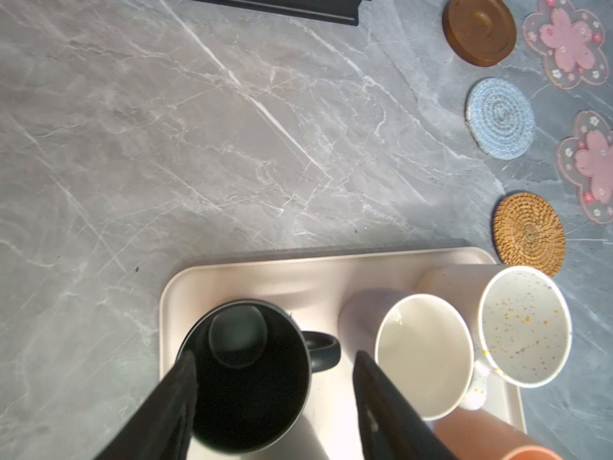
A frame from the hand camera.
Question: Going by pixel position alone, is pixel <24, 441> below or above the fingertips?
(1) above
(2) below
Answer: 2

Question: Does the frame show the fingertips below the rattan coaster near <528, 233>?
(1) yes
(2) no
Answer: 1

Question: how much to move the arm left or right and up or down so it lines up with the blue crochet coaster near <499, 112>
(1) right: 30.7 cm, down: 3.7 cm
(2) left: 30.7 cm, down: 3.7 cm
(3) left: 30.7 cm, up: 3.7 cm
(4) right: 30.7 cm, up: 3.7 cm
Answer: 4

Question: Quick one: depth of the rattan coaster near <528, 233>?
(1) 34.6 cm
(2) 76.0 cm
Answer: 1

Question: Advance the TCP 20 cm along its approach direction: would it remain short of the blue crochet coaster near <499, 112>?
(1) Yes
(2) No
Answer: 1

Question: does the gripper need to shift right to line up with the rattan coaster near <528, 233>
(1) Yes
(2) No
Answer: 1

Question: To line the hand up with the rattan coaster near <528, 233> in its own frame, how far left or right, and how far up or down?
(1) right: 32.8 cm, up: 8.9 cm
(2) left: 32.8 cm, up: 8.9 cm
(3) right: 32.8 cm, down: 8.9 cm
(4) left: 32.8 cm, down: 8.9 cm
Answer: 3

